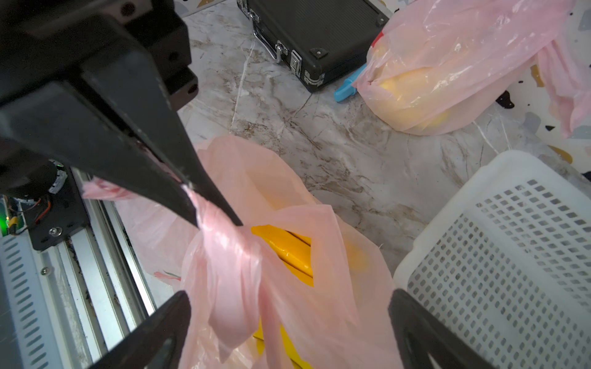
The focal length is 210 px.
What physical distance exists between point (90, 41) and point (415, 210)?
0.396 m

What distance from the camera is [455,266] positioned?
30.9 centimetres

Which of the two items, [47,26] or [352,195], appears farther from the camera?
[352,195]

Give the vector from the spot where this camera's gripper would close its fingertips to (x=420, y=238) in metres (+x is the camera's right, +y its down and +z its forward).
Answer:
(0.141, 0.006, 0.130)

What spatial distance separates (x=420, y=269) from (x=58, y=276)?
0.519 meters

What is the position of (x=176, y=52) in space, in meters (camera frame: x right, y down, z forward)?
(-0.065, -0.069, 0.116)

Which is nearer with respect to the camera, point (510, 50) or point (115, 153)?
point (115, 153)

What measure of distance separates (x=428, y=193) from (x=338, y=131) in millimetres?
184

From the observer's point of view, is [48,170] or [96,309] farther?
[48,170]

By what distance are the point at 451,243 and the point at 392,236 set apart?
0.088 meters

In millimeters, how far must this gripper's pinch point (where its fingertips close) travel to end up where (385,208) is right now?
291

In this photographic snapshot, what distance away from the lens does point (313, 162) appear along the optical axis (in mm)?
364

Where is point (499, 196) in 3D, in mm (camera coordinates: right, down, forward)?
(303, 18, 300)

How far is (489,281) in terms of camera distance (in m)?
0.303

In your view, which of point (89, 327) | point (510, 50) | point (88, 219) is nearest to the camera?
point (510, 50)

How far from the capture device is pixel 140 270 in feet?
0.985

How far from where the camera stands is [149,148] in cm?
8.3

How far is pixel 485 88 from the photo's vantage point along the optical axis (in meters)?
0.293

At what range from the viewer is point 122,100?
7.3 centimetres

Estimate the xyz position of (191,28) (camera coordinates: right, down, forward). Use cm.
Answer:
(-22.5, -32.8, 46.8)

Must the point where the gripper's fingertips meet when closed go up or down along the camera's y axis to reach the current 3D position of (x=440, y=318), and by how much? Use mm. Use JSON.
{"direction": "down", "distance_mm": 125}

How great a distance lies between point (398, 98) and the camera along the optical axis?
319 mm

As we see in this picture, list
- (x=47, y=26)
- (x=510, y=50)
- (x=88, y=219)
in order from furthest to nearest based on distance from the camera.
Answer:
1. (x=88, y=219)
2. (x=510, y=50)
3. (x=47, y=26)

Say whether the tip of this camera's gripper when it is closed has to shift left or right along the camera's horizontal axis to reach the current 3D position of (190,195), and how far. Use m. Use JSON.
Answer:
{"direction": "left", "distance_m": 0.043}

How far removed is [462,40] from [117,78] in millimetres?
388

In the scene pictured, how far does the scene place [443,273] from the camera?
306 mm

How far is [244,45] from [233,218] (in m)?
0.471
